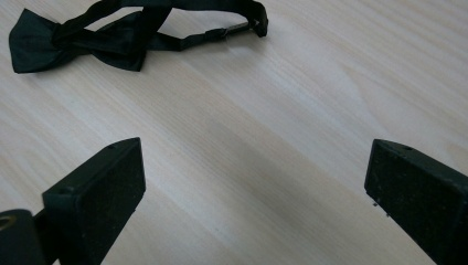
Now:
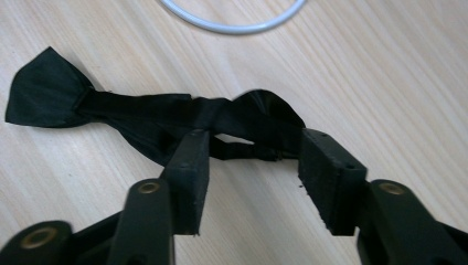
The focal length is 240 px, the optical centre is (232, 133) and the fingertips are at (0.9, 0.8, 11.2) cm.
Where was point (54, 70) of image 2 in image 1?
[32, 24]
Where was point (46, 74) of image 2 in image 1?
[27, 28]
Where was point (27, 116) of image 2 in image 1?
[25, 62]
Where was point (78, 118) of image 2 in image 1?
[60, 53]
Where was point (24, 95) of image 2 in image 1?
[20, 50]
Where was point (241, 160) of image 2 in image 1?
[199, 50]
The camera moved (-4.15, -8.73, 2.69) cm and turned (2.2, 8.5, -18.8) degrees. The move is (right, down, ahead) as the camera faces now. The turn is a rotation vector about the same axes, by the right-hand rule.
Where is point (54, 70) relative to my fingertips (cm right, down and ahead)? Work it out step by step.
Same point in image 1: (32, 24)
Lens distortion: small
Corrected for the turn = (32, 24) rotated by (-2.2, -8.5, 18.8) degrees = (22, -50)
Parallax in y = -50 − 70 = -120 px
Pixels from centre = -50 − 133 = -183 px
Depth = (focal length × move down − pixels from centre × move ahead) / parallax = (240 × (-8.73) − (-183) × 2.69) / (-120) = (-2095.2 − (-492.27)) / (-120) = -1602.93 / (-120) = 13.4 cm
Right of the camera ≈ -10.1 cm
Down from the camera ≈ -3.6 cm
Offset = (right, down, depth) − fingertips = (-10.1, -3.6, 13.4) − (0.9, 0.8, 11.2) = (-11.0, -4.4, 2.2) cm
If I closed now, would that point be between the fingertips? no
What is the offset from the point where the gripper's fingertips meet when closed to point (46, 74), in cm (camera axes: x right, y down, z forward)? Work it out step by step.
Same point in image 1: (27, 28)
Lens distortion: small
Corrected for the turn = (27, 28) rotated by (-2.2, -8.5, 18.8) degrees = (15, -48)
Parallax in y = -48 − 74 = -122 px
Pixels from centre = -48 − 133 = -181 px
Depth = (focal length × move down − pixels from centre × move ahead) / parallax = (240 × (-8.73) − (-181) × 2.69) / (-122) = (-2095.2 − (-486.89)) / (-122) = -1608.31 / (-122) = 13.2 cm
Right of the camera = (x − centre x) × depth / focal length = (46 − 232) × 13.2 / 240 = -10.2 cm
Down from the camera = (y − centre y) × depth / focal length = (74 − 133) × 13.2 / 240 = -3.2 cm
Offset = (right, down, depth) − fingertips = (-10.2, -3.2, 13.2) − (0.9, 0.8, 11.2) = (-11.1, -4.0, 2.0) cm
If I closed now, would that point be between the fingertips? no
